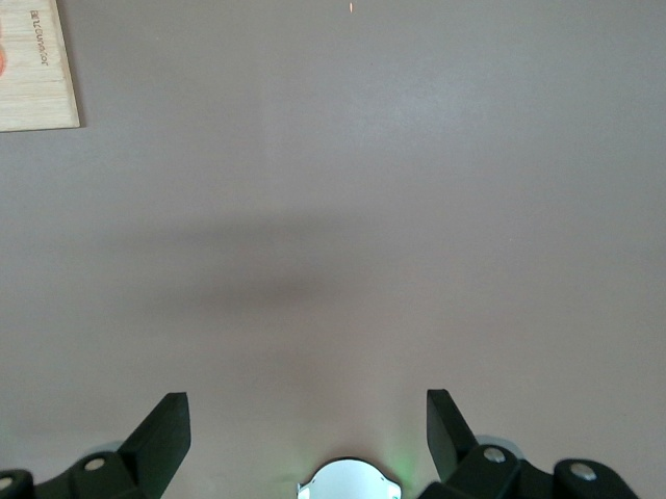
Estimate the real-world distance between pixel (x=135, y=229) and pixel (x=561, y=317). A rough figure will do. -> 71 centimeters
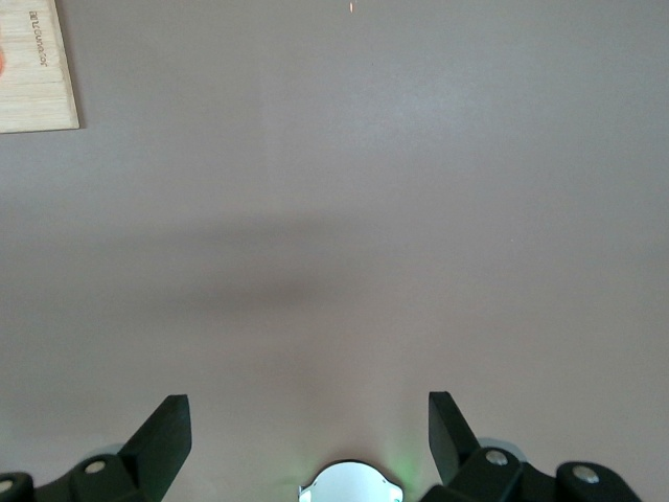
Estimate the real-world distance between pixel (x=243, y=215) and pixel (x=292, y=66). A rough figure will do. -> 23 centimeters
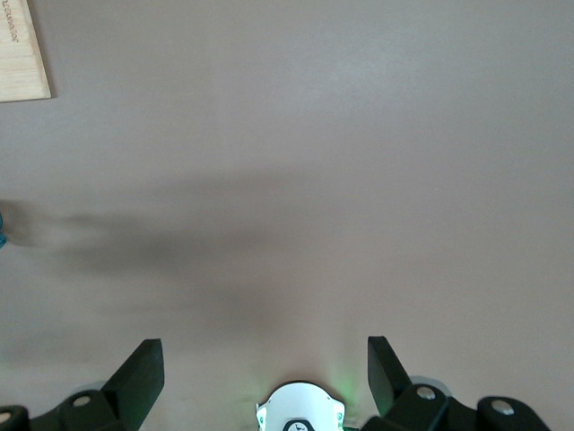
Estimate the real-world distance between pixel (x=560, y=60) and pixel (x=47, y=400). A rough figure will do. -> 119 centimeters
